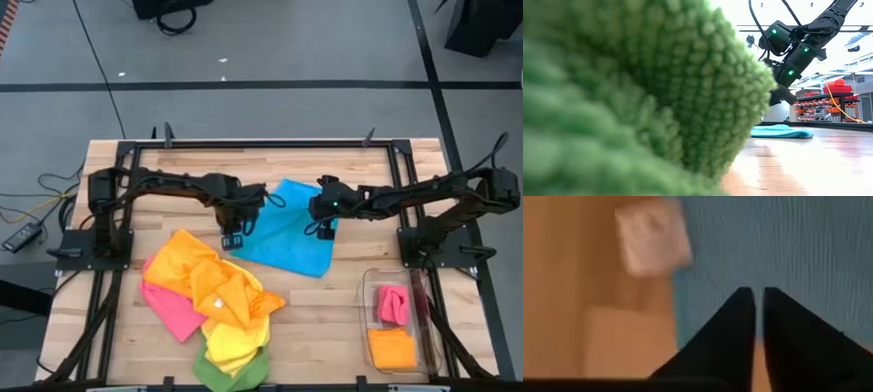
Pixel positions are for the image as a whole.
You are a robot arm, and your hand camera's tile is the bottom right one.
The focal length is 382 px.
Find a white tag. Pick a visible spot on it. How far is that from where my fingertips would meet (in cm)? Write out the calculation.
Where the fingertips would meet: at (765, 309), depth ≈ 11.0 cm
White tag: at (653, 239), depth ≈ 12.7 cm
Forward = object depth - fingertip depth = 12.7 - 11.0 = 1.7 cm
Right of the fingertips ≈ -3.6 cm
Down from the fingertips ≈ -2.0 cm
Total distance = √(forward² + right² + down²) = √(1.7² + (-3.6)² + (-2.0)²) = 4.5 cm
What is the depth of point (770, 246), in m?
0.134
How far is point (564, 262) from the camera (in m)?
0.128
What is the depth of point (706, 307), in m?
0.137
